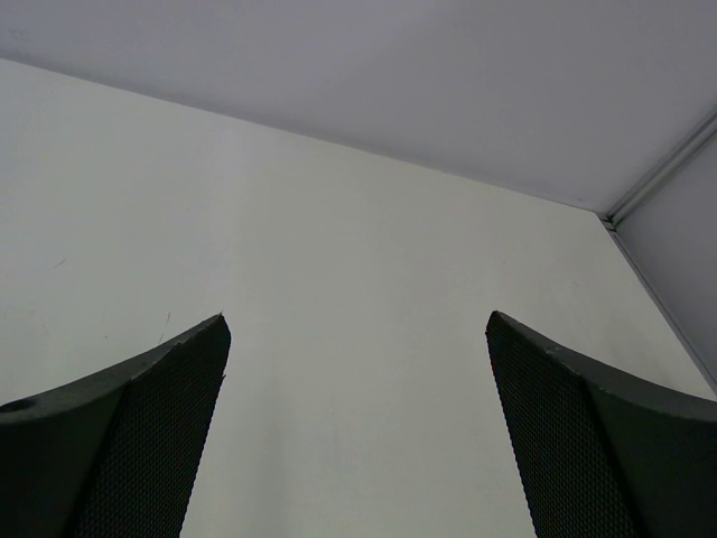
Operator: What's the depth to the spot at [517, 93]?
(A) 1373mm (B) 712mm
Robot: B
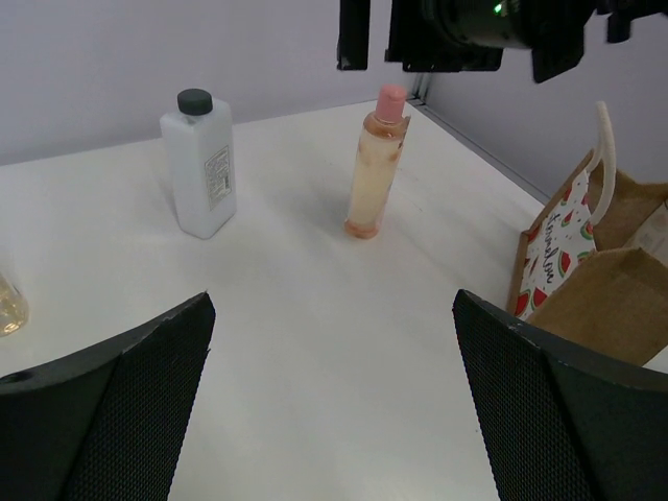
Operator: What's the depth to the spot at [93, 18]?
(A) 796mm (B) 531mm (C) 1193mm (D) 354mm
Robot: B
